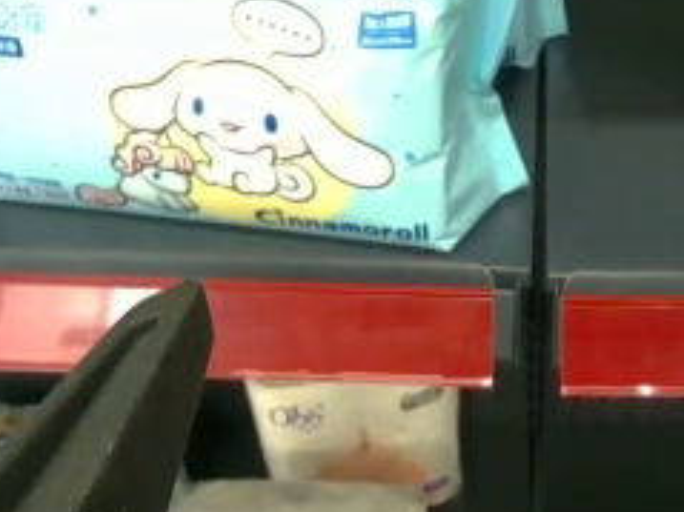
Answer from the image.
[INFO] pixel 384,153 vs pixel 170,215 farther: pixel 170,215
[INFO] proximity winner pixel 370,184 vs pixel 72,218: pixel 370,184
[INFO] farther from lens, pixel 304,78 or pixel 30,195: pixel 30,195
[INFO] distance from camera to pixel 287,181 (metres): 0.36
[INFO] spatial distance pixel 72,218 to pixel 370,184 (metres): 0.13
